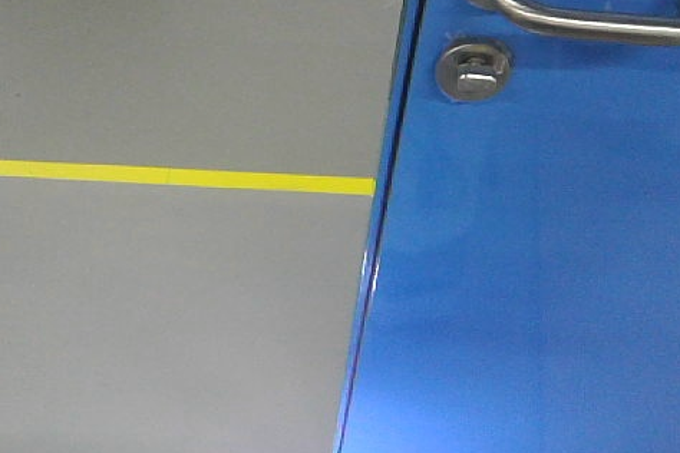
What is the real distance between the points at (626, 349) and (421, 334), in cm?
22.2
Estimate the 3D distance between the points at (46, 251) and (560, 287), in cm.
121.8
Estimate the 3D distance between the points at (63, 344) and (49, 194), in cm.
43.6
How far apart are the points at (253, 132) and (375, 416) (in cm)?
102.8
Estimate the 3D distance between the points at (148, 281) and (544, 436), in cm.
88.6
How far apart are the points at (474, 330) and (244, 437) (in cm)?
66.7
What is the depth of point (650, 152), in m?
0.565
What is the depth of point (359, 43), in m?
2.076
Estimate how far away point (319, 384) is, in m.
1.398
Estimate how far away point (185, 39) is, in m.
2.077
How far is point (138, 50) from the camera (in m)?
2.073
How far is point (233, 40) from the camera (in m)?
2.102
